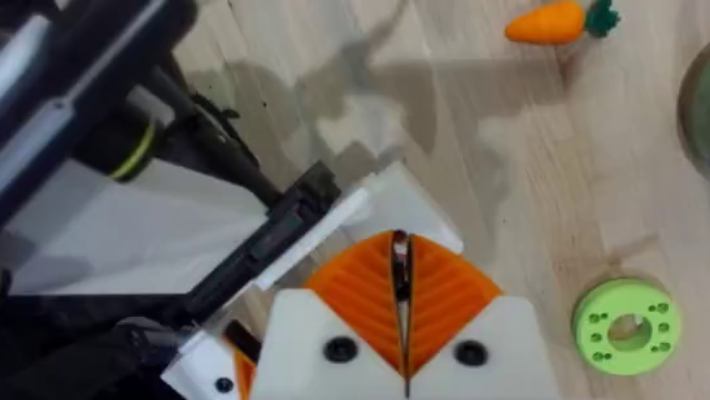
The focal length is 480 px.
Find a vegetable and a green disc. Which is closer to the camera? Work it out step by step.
Vegetable: pixel (553, 25), depth ≈ 34.0 cm
Green disc: pixel (626, 318), depth ≈ 43.1 cm
Depths: 34.0 < 43.1
Closer to the camera: vegetable
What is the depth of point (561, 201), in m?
0.404
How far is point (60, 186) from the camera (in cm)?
12.9
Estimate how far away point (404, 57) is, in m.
0.377
